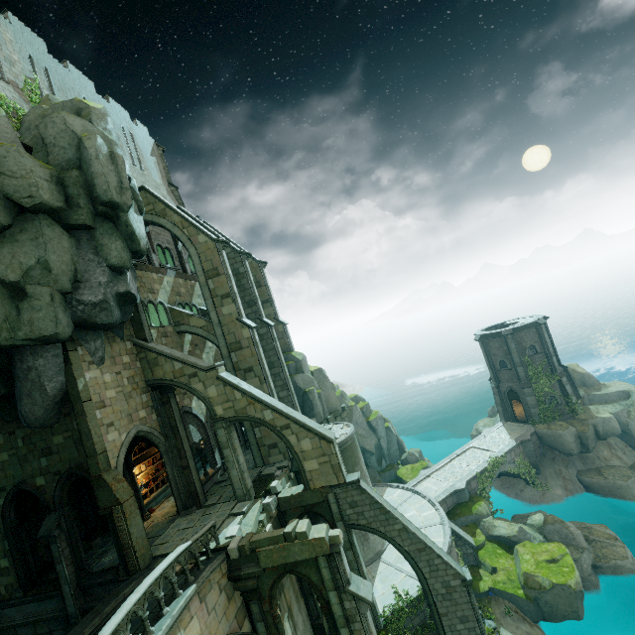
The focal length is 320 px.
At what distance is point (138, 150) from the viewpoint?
28.4 meters

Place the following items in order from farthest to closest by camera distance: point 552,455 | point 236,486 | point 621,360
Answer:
point 621,360 → point 552,455 → point 236,486

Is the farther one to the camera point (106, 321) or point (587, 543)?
point (587, 543)

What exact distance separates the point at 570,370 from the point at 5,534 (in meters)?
48.3

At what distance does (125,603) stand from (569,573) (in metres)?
22.9

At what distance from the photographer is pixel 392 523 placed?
16141 mm

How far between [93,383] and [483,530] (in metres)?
27.3

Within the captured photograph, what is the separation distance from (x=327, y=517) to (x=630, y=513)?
27416 millimetres

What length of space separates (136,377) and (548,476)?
116 feet

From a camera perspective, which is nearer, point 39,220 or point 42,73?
point 39,220

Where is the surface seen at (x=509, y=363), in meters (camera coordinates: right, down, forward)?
(19.97, 4.80, 33.03)

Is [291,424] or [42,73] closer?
[291,424]

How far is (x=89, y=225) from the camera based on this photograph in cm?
1530

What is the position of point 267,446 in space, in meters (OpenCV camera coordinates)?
(-3.41, 8.80, 21.58)

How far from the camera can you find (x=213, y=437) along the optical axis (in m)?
22.9

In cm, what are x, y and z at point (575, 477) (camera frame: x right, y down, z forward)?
(2325, 1442, 2856)

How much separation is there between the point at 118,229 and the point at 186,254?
1253cm

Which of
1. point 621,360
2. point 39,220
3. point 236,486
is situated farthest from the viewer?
point 621,360

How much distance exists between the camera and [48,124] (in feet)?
50.5

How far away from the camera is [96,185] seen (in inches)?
595

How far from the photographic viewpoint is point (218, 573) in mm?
12742

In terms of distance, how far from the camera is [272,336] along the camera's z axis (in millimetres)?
25859

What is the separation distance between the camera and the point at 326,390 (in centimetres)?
3080
